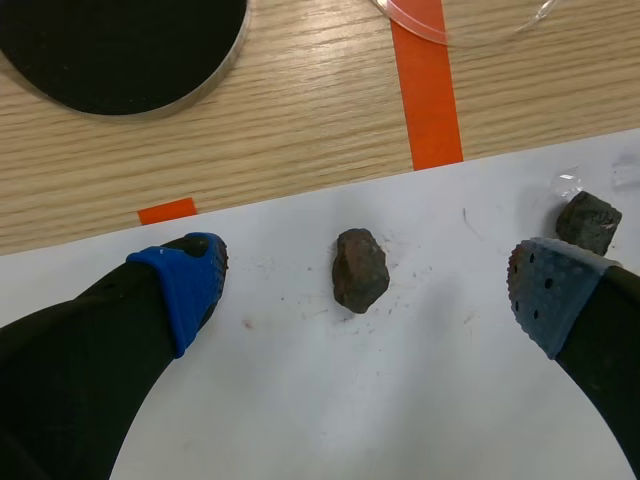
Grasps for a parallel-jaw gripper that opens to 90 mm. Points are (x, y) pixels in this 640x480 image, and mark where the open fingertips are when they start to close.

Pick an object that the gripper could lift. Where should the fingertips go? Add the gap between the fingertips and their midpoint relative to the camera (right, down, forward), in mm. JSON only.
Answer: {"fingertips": [[304, 269], [411, 269]], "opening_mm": 40, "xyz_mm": [13, 8, 145]}

